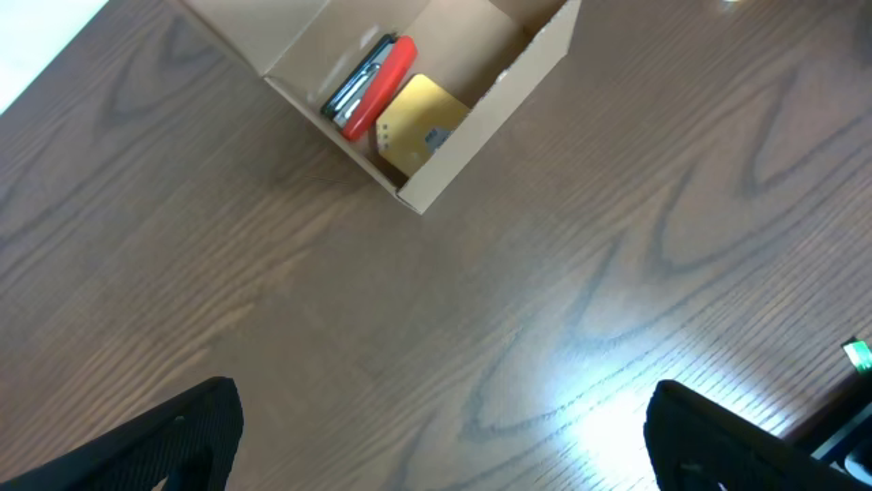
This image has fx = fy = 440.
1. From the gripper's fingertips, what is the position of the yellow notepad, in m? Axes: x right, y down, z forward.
(-0.011, -0.150, 0.294)
